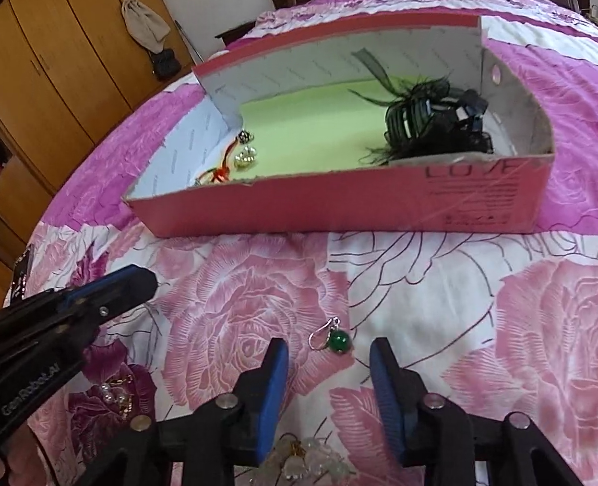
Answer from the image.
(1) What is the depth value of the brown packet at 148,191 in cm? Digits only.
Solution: brown packet not found
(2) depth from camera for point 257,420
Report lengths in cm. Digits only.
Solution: 6.9
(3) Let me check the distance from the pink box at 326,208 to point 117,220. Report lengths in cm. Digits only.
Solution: 24.7
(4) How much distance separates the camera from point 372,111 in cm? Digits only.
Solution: 23.2
